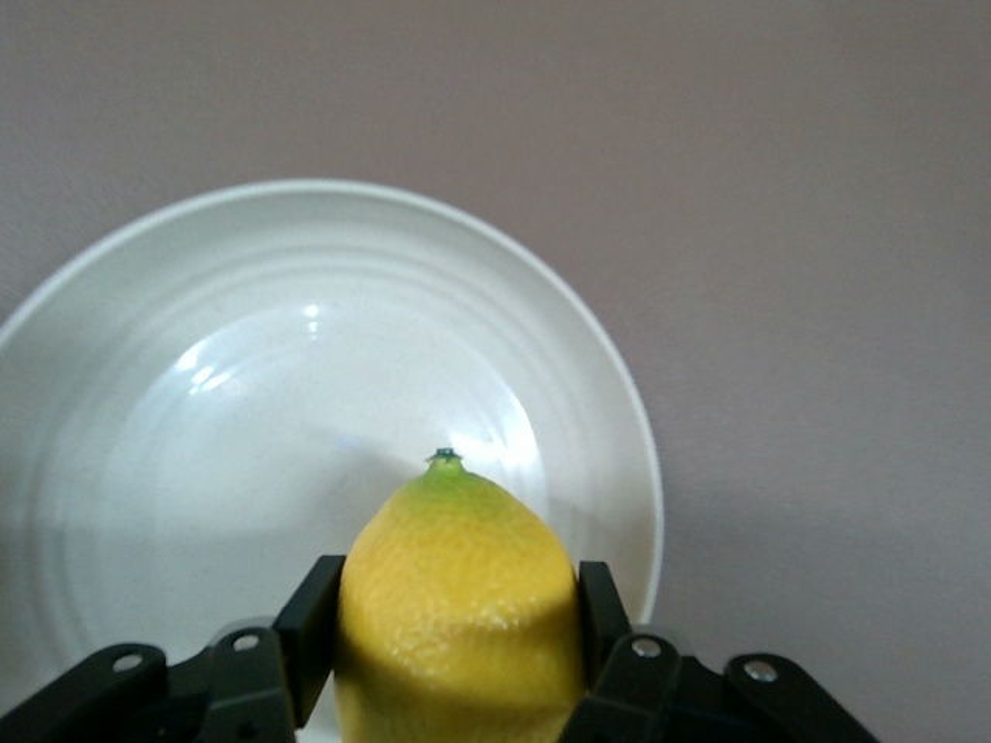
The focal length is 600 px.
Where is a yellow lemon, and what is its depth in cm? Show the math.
Position in the image: (459, 607)
Opposite edges: (339, 596), (576, 596)
Size in the image = 576 - 339 = 237 px
True size ~ 5.5 cm
Distance = focal length * true size / size in the image = 600 * 5.5 / 237 = 13.9 cm
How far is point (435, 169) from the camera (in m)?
0.20
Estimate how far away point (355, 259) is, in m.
0.18
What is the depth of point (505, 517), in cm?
14.7
